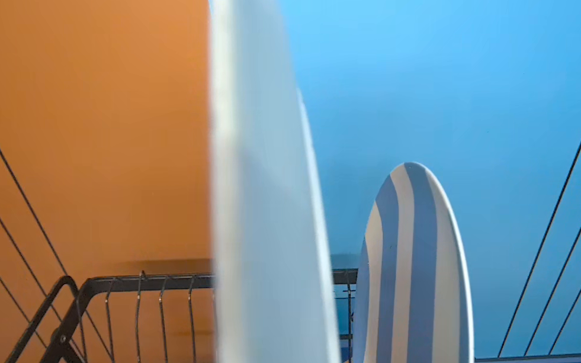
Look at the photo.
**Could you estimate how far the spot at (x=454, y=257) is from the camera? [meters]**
The spot at (x=454, y=257) has a depth from the camera of 0.17 m.

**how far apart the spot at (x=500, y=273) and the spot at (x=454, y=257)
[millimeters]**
Between the spot at (x=500, y=273) and the spot at (x=454, y=257), the distance is 325 mm.

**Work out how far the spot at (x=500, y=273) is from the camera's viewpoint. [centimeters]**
In camera coordinates, the spot at (x=500, y=273) has a depth of 44 cm.

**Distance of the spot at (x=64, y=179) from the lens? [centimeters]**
From the viewpoint of this photo, the spot at (x=64, y=179) is 39 cm away.

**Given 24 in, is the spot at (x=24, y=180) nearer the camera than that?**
yes

